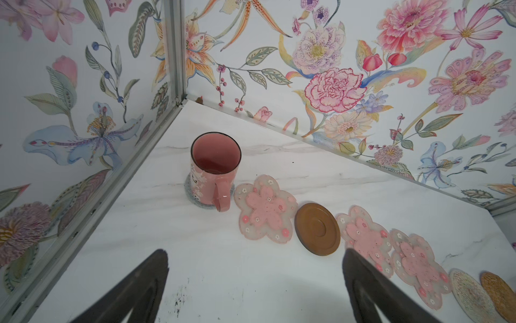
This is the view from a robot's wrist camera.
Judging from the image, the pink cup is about 13 centimeters long.
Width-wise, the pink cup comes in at 7 centimeters.
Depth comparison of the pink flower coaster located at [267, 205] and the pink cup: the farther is the pink flower coaster.
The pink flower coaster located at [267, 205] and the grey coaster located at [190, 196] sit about 17 centimeters from each other.
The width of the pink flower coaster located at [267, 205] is 14 centimeters.
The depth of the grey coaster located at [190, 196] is 38 centimeters.
